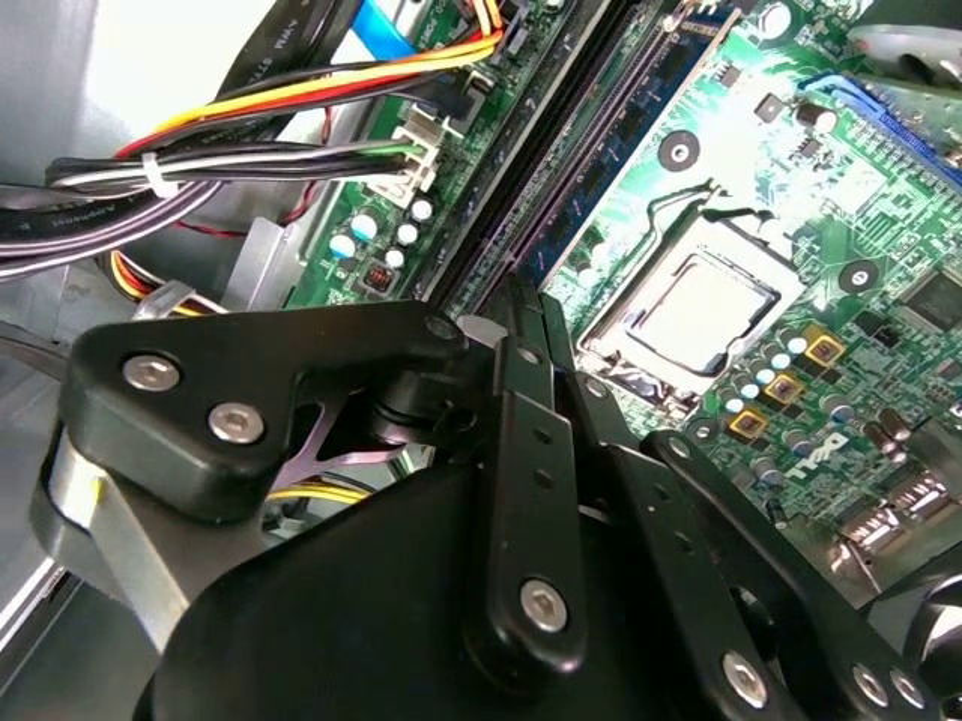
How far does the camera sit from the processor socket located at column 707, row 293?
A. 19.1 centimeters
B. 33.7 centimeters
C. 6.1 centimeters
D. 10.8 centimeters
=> A
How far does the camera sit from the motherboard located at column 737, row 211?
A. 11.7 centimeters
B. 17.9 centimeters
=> B
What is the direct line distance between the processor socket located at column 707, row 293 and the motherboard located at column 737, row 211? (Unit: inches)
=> 1.1 inches
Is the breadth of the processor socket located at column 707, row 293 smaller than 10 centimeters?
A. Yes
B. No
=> A
